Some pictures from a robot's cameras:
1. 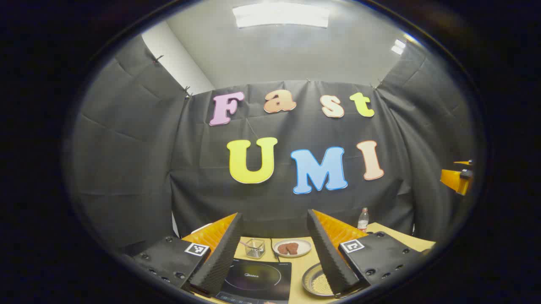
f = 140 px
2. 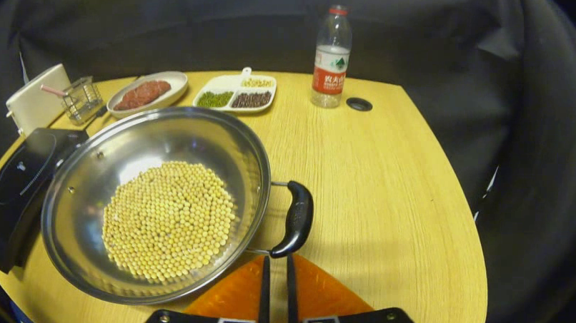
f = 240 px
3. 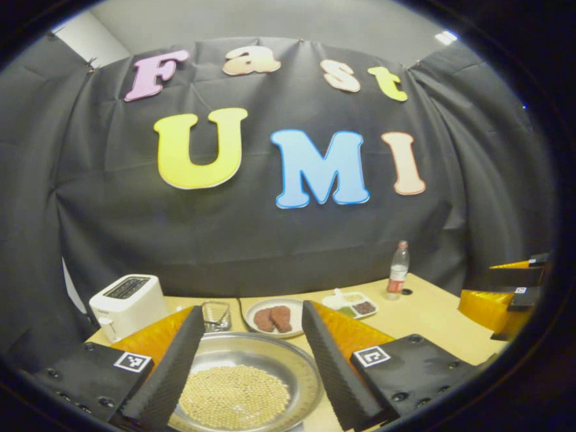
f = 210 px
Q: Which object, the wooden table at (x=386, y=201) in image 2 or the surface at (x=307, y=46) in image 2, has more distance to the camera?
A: surface at (x=307, y=46) in image 2
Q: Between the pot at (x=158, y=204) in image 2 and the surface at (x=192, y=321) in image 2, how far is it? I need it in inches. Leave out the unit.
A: 8
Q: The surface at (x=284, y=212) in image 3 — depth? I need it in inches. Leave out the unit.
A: 29
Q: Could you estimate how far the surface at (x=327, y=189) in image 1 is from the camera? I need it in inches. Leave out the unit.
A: 31
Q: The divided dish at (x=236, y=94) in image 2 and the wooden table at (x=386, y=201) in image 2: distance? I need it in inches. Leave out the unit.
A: 15
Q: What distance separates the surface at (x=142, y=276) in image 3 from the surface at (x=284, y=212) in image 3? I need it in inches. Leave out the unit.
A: 21
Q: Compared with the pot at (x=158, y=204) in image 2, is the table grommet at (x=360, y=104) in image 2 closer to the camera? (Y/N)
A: N
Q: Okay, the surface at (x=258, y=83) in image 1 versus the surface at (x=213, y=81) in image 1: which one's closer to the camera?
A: surface at (x=258, y=83) in image 1
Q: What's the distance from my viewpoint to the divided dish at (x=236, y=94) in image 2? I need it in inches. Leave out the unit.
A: 18
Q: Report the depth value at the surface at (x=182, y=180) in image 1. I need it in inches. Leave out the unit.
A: 35
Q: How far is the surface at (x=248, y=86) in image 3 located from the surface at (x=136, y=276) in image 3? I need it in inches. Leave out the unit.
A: 36
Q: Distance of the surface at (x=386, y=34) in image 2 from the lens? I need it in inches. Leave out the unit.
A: 18
